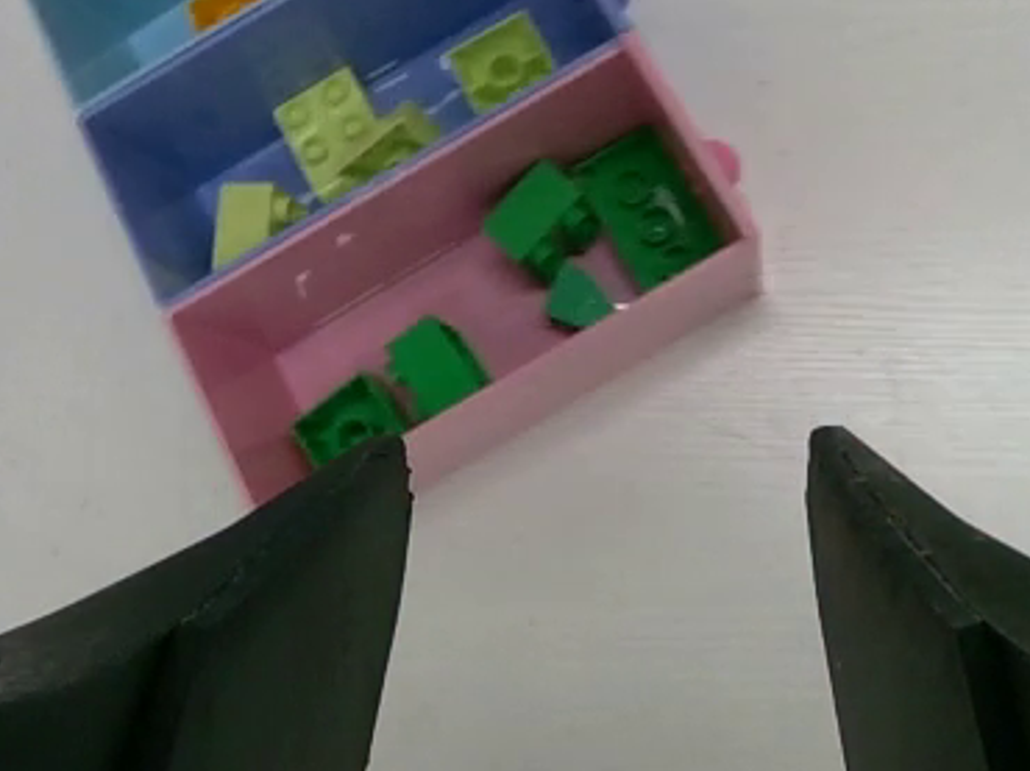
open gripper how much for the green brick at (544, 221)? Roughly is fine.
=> approximately 3 cm
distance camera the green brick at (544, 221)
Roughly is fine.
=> approximately 36 cm
